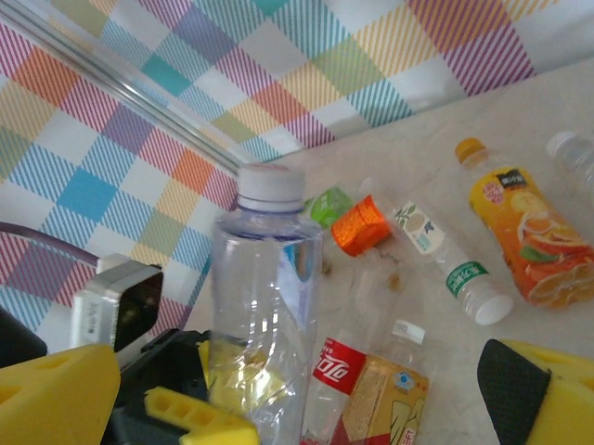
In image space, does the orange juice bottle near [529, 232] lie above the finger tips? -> yes
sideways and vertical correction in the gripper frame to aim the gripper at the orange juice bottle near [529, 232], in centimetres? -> right 19.8 centimetres / down 6.9 centimetres
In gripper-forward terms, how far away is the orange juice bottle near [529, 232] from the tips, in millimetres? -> about 205 millimetres
